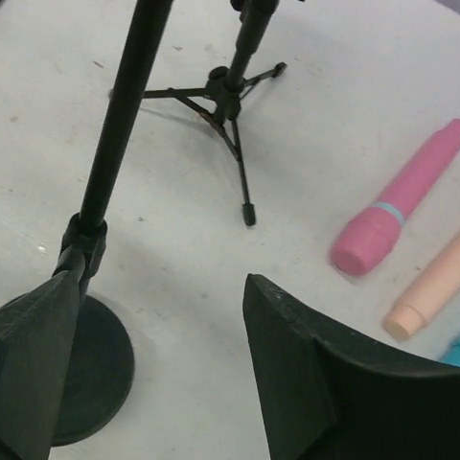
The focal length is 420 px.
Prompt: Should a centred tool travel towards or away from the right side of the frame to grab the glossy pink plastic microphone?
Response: towards

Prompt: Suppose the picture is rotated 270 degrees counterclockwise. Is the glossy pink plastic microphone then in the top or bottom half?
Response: bottom

